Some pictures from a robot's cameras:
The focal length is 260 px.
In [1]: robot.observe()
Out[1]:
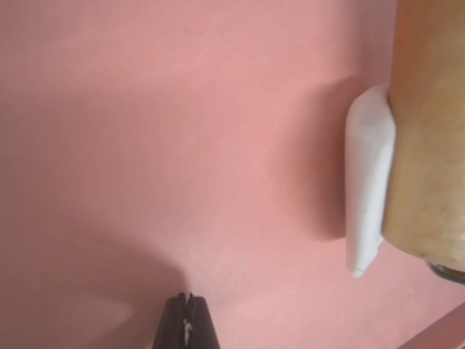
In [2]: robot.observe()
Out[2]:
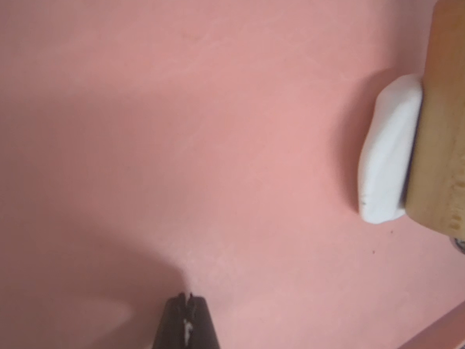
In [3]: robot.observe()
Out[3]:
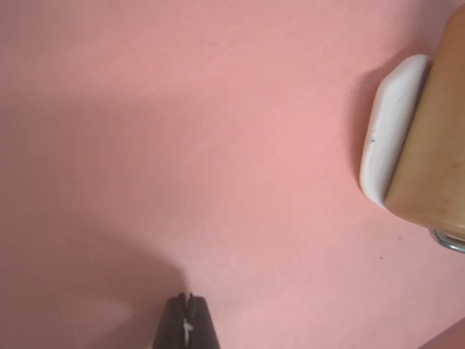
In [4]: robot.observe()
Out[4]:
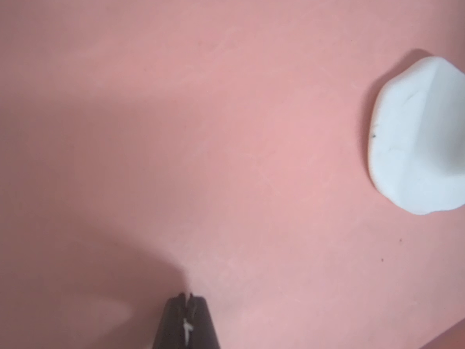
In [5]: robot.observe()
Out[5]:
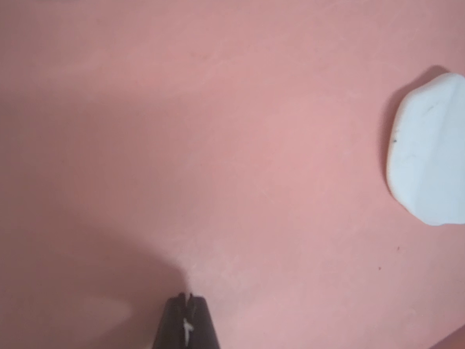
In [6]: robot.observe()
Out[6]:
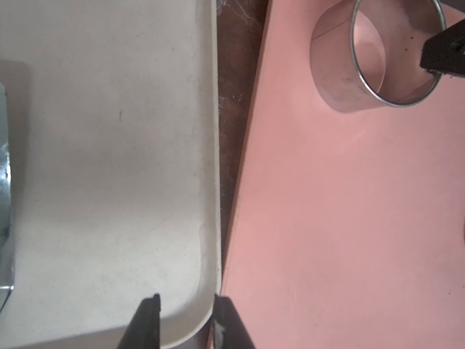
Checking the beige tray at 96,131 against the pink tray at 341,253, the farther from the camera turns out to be the pink tray.
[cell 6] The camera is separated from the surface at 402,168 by 226 millimeters.
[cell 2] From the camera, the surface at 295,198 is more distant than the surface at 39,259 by 51 millimeters.
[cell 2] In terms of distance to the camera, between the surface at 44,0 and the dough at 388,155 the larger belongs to the dough at 388,155.
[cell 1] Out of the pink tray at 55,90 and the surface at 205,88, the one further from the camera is the surface at 205,88.
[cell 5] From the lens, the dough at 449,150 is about 169 millimeters away.
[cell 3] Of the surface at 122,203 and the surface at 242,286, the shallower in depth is the surface at 122,203.
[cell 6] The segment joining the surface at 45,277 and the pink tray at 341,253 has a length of 195 millimeters.
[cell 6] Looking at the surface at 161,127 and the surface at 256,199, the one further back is the surface at 256,199.
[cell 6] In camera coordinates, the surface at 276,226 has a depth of 186 millimeters.
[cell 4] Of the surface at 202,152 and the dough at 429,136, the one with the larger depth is the dough at 429,136.
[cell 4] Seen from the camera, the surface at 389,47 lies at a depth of 141 millimeters.
